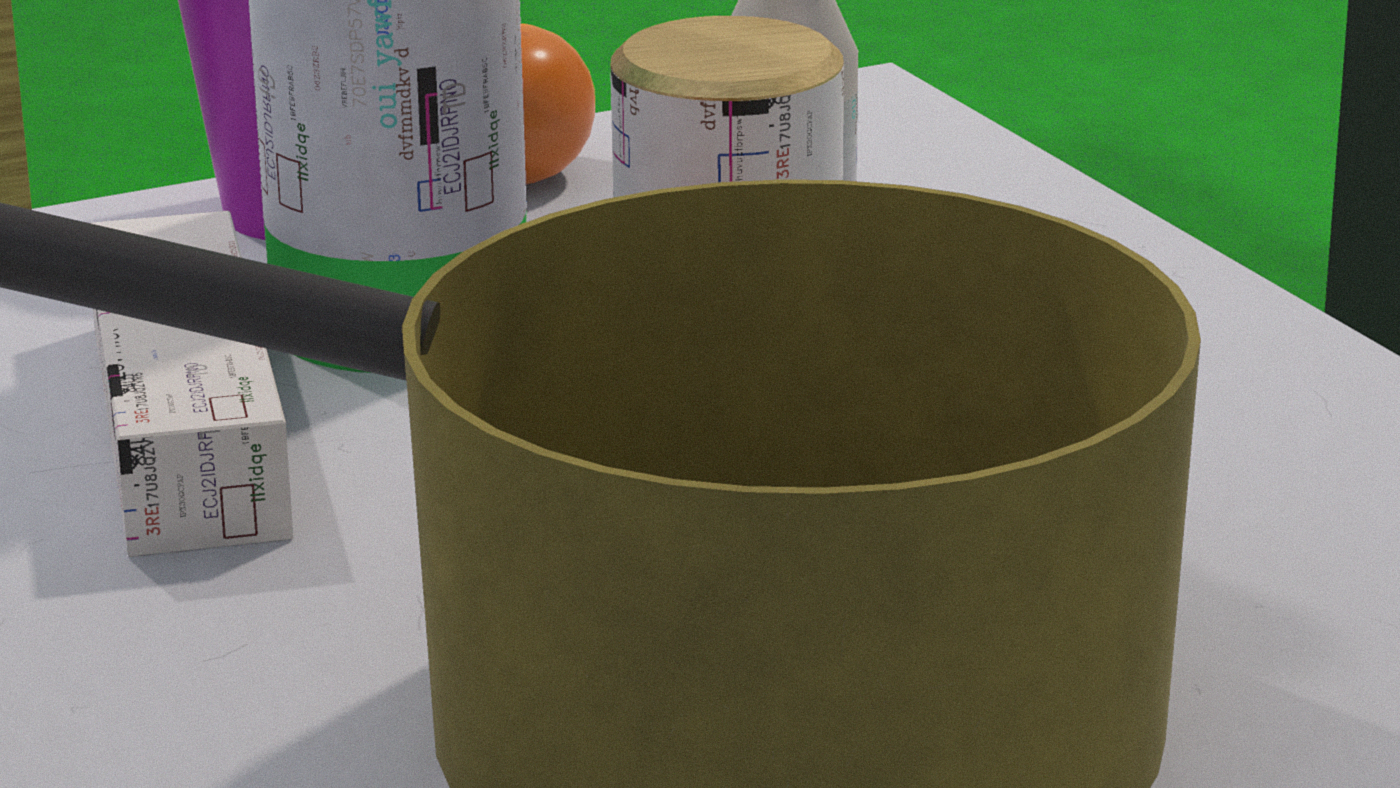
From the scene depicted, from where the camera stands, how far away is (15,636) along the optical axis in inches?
36.13

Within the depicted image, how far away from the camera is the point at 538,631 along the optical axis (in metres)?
0.777

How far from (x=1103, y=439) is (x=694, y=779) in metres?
0.125

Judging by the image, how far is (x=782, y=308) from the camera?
928 mm

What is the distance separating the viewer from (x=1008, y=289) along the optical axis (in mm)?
904

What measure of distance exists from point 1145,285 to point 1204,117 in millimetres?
2967

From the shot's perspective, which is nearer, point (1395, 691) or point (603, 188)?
point (1395, 691)

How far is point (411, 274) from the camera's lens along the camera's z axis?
1.067 m

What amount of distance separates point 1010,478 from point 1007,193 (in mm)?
493

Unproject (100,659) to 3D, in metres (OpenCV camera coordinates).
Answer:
(-0.165, 0.073, 0.905)

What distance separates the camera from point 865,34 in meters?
4.062

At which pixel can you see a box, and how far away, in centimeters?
[192,421], 95.4 centimeters

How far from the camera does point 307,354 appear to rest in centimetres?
84.1

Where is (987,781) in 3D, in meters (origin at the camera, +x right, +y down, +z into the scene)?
(0.068, 0.092, 0.779)

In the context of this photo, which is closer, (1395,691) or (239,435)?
(1395,691)

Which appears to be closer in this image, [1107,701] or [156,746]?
[1107,701]

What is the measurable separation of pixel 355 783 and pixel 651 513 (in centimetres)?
14.6

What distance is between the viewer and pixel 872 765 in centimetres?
76.7
